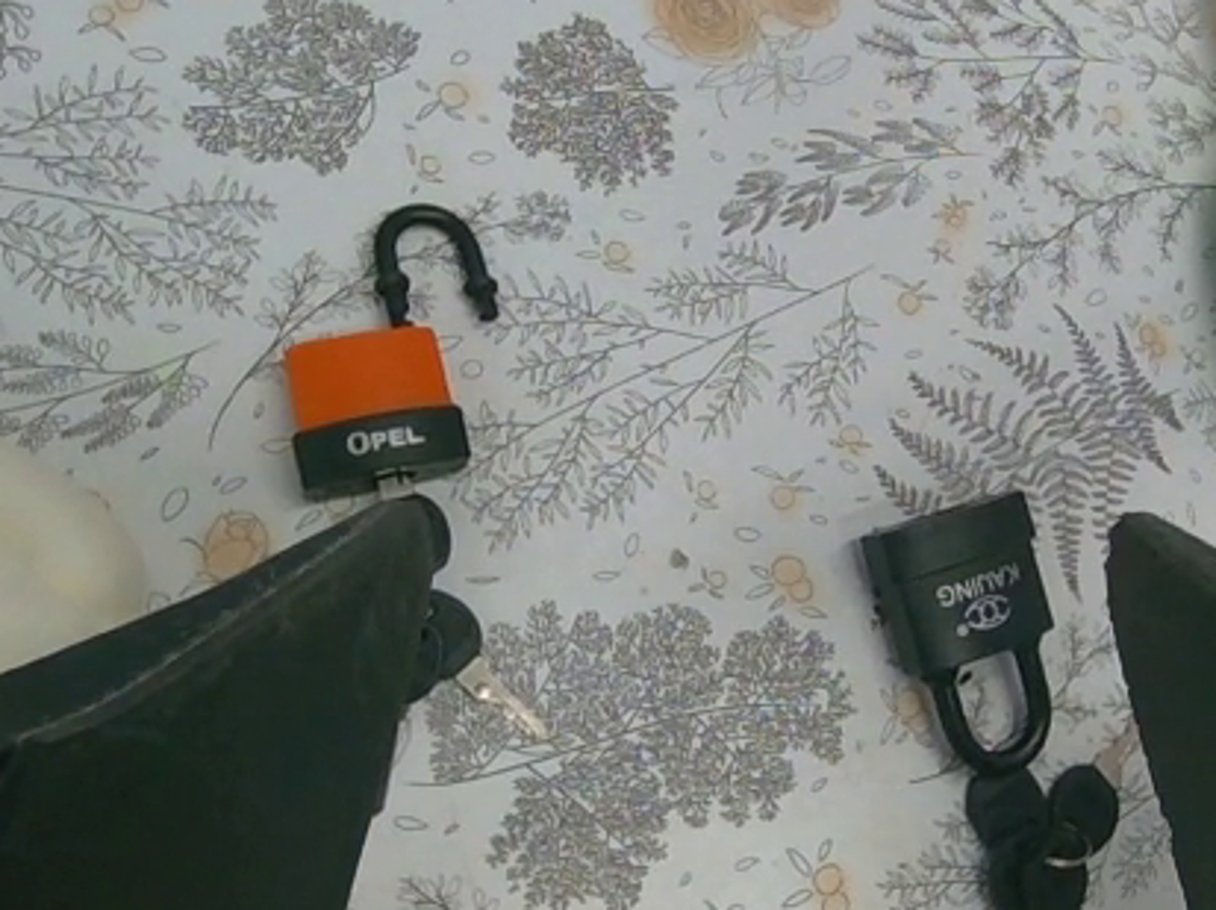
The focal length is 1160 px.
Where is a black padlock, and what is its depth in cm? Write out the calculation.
Pixel: (958, 590)
Edges: (941, 514), (1005, 768)
Size in pixels = √((1005 − 941)² + (768 − 514)²) = 262 px
True size ≈ 8.7 cm
Distance from the camera = focal length × true size / size in pixels = 1160 × 8.7 / 262 = 38.5 cm
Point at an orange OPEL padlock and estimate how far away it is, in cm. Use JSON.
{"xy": [375, 416], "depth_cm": 31.6}
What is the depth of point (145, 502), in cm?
31.1
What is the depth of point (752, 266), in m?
0.397
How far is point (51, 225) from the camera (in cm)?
31.8
